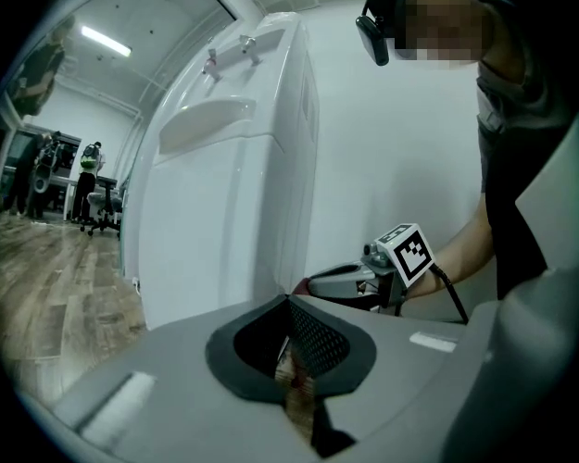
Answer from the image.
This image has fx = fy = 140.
Operator: Please compute the straight-line distance between the dispenser seen at (232, 179) and the point at (394, 173). Tell me briefly.
Robot: roughly 40.8 centimeters
Operator: depth of the dispenser seen at (232, 179)
Tell me briefly.
Robot: About 13.4 centimeters.
Operator: Please compare the point at (394, 173) and the point at (222, 128) and say which is nearer to the camera. Tell me briefly.
Robot: That's the point at (222, 128).
